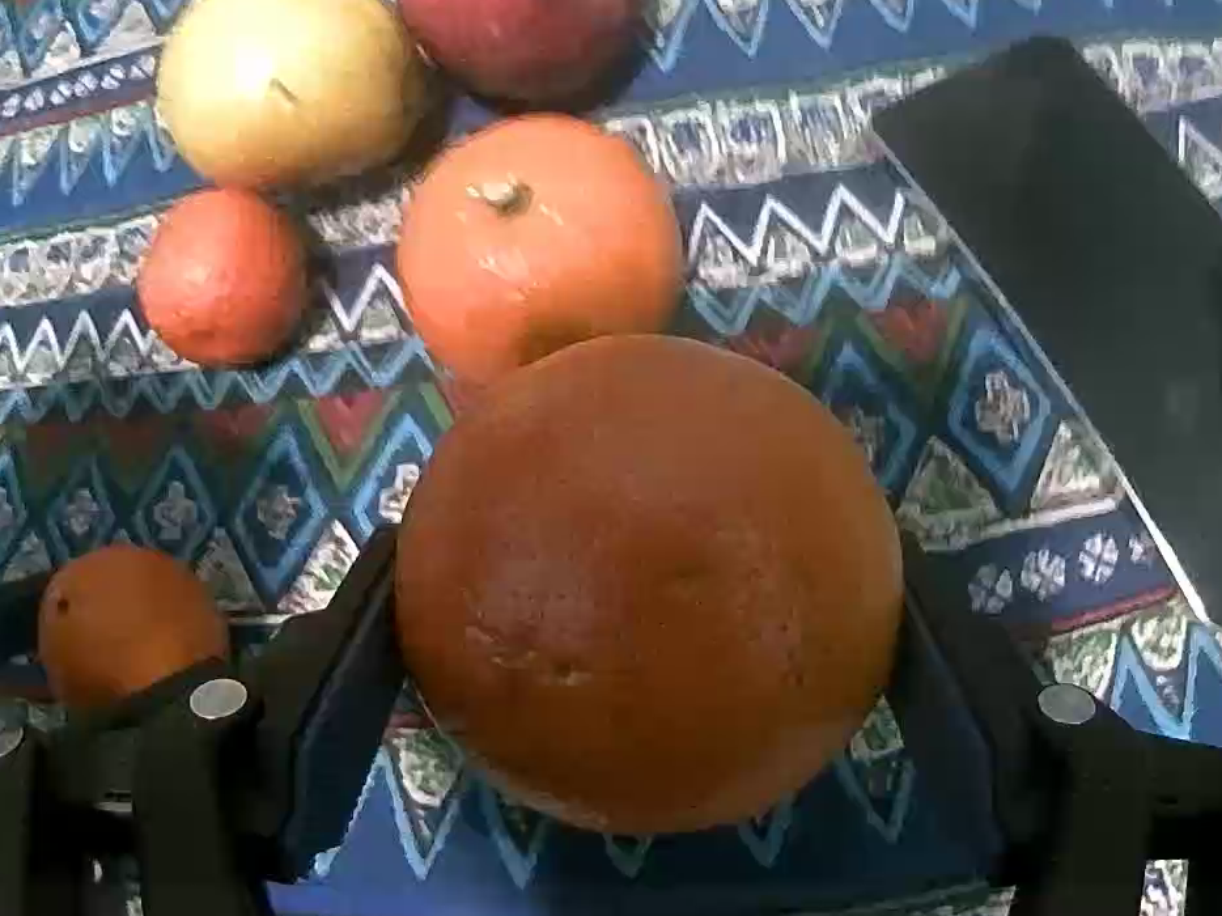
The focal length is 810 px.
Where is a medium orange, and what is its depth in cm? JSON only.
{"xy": [537, 245], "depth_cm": 15.3}
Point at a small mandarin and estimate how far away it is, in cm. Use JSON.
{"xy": [221, 274], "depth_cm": 17.5}
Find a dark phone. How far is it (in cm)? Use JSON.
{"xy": [1128, 309], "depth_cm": 17.0}
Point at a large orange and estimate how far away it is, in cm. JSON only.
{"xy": [646, 581], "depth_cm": 8.0}
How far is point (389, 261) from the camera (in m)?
0.21
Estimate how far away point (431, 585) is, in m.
0.09
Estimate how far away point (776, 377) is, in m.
0.10
